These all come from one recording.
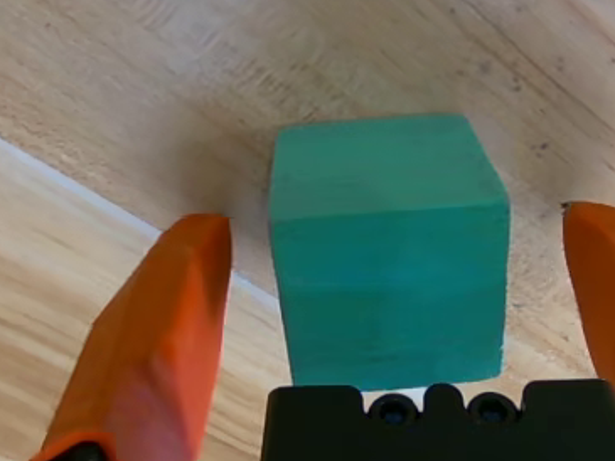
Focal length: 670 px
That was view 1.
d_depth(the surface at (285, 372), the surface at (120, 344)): 3.1 inches
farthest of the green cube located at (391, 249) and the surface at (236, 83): the surface at (236, 83)
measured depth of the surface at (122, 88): 5.4 inches
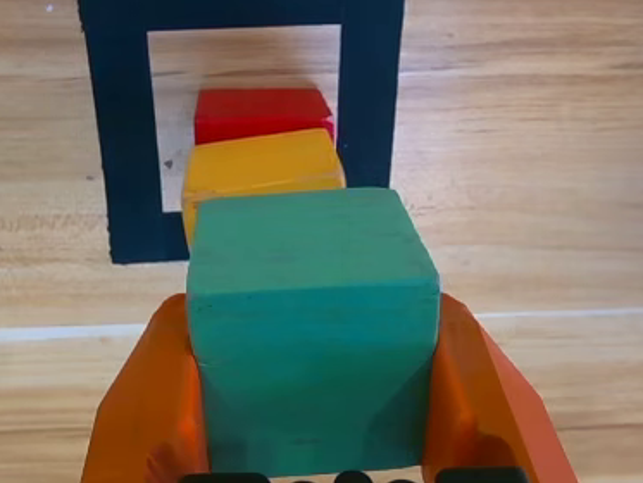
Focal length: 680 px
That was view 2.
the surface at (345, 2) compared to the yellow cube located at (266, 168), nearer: the yellow cube located at (266, 168)
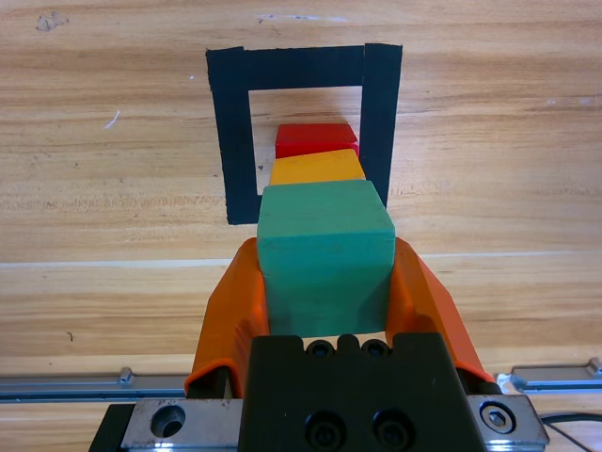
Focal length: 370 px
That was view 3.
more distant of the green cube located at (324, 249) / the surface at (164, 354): the surface at (164, 354)
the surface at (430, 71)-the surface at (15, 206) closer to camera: the surface at (430, 71)
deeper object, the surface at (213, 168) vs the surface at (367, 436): the surface at (213, 168)
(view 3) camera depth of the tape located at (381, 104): 8.1 inches
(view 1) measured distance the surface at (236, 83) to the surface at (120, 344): 2.4 inches
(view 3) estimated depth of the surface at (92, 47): 7.5 inches
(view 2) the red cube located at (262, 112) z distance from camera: 7.8 inches
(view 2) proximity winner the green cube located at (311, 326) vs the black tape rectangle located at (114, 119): the green cube
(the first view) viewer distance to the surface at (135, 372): 3.9 inches
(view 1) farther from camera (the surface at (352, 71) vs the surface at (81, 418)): the surface at (352, 71)
